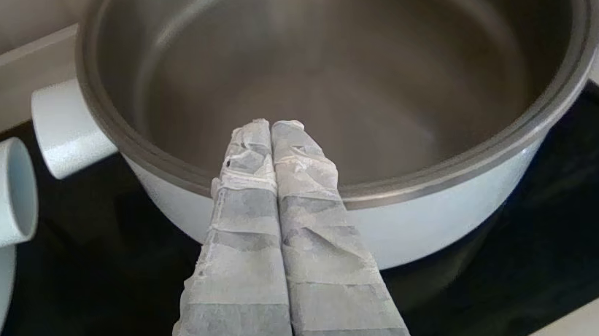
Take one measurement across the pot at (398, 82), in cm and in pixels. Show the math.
Real span ≈ 30.2 cm
Edge pixels: (68, 82), (584, 82)
Span in the image = 584 − 68 = 516 px
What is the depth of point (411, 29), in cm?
39.5
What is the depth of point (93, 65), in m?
0.311
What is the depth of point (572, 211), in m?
0.310
